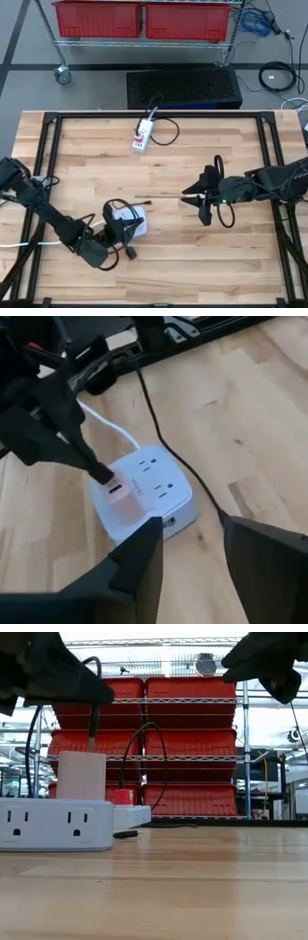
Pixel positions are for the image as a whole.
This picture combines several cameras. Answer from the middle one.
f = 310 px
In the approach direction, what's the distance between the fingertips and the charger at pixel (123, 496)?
About 6.5in, forward only.
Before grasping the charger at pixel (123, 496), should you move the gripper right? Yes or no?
No
